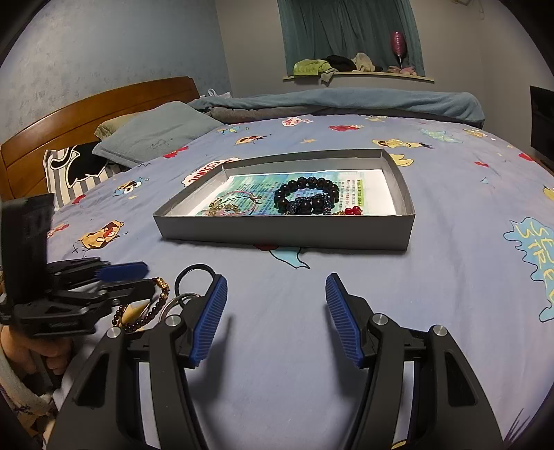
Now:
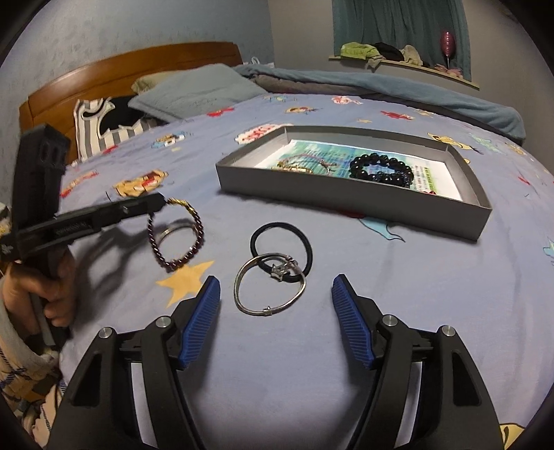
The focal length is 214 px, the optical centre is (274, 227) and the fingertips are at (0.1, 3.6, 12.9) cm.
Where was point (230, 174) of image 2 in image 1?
[165, 223]
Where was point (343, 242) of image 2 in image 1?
[251, 277]
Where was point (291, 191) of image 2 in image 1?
[215, 232]
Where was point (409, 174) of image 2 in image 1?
[333, 193]
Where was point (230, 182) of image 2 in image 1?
[167, 230]
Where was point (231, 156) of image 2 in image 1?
[167, 204]
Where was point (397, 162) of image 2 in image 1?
[324, 181]
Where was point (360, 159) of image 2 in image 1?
[286, 186]
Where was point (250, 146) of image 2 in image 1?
[188, 190]
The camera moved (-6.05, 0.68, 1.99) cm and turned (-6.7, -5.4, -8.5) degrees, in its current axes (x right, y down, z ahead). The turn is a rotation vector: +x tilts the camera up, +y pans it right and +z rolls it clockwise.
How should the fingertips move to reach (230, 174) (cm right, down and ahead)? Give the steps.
Same point in image 1: (165, 223)
Lens distortion: too large to triangulate
Depth ≈ 23.0 cm
Right of the camera ≈ -4.9 cm
Down from the camera ≈ -5.8 cm
Offset = (right, down, depth) − fingertips = (-4.9, -5.8, 23.0) − (0.1, 3.6, 12.9) = (-5.0, -9.4, 10.1) cm
Between the fingers? no
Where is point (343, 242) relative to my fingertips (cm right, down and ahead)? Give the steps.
Same point in image 1: (251, 277)
Lens distortion: small
With the camera's turn undone = (251, 277) rotated by (6.7, 5.4, 8.5) degrees = (266, 249)
Shift in x = 266 − 343 = -77 px
Pixels from centre = 266 − 274 = -8 px
Depth = (focal length × move right − pixels from centre × move ahead) / shift = (214 × (-6.05) − (-8) × 1.99) / (-77) = (-1294.7 − (-15.92)) / (-77) = -1278.78 / (-77) = 16.6 cm
Right of the camera ≈ 5.6 cm
Down from the camera ≈ 1.2 cm
Offset = (right, down, depth) − fingertips = (5.6, 1.2, 16.6) − (0.1, 3.6, 12.9) = (5.5, -2.4, 3.7) cm
Between the fingers? no
